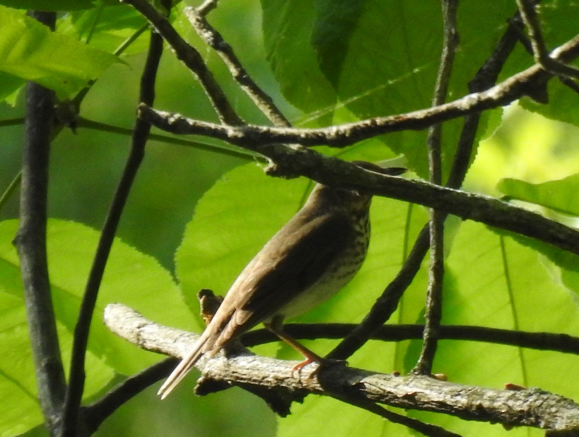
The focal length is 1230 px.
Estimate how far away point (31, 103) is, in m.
0.698
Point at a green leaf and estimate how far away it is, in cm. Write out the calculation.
Position in the image: (261, 218)
Edges: (188, 225), (422, 275)
Apparent span = sqrt((422 - 188)^2 + (275 - 225)^2) = 239 px
Actual span: about 13.7 cm
Depth = focal length * actual span / apparent span = 1230 * 13.7 / 239 = 70.5 cm
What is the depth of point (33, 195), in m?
0.682
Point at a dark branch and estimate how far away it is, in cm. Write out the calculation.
Position in the image: (37, 246)
Edges: (32, 14), (52, 432)
Apparent span = sqrt((52 - 32)^2 + (432 - 14)^2) = 418 px
Actual span: about 22.4 cm
Depth = focal length * actual span / apparent span = 1230 * 22.4 / 418 = 65.9 cm
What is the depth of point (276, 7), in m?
0.604
